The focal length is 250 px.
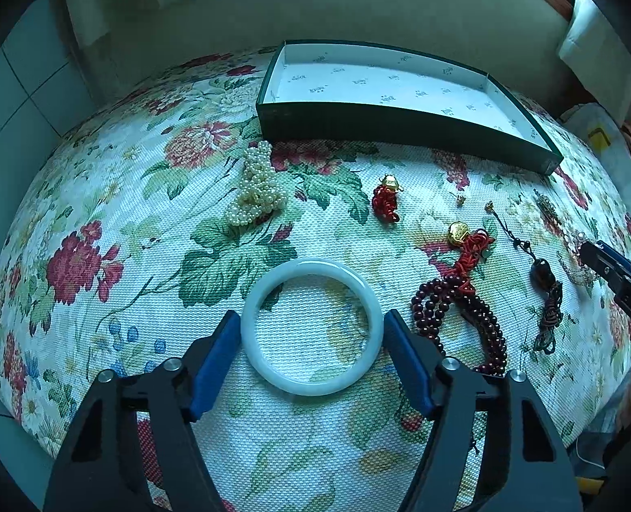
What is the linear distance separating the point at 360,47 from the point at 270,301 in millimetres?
350

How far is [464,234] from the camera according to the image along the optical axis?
0.14 metres

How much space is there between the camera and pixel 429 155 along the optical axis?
18.4cm

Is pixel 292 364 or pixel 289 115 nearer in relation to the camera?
pixel 292 364

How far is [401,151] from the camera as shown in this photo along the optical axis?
0.18 m

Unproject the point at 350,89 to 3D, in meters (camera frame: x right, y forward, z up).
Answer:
(0.040, 0.231, 0.184)

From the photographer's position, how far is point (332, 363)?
11.5cm

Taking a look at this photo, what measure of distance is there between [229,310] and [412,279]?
0.10 metres

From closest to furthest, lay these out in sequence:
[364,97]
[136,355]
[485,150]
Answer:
[136,355]
[485,150]
[364,97]

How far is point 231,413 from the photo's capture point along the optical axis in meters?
0.10

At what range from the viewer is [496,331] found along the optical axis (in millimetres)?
109

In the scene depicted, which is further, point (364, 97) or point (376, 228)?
point (364, 97)

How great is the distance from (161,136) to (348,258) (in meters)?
0.23

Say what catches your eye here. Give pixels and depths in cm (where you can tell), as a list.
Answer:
- black cord pendant (543, 274)
- pale jade bangle (312, 326)
- small red knot charm (387, 201): 14.4 cm

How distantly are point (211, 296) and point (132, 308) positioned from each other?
0.188ft

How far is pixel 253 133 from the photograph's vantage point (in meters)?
0.19

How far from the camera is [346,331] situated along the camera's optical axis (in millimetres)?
122

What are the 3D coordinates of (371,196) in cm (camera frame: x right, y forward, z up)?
(3.8, 16.2, 4.0)
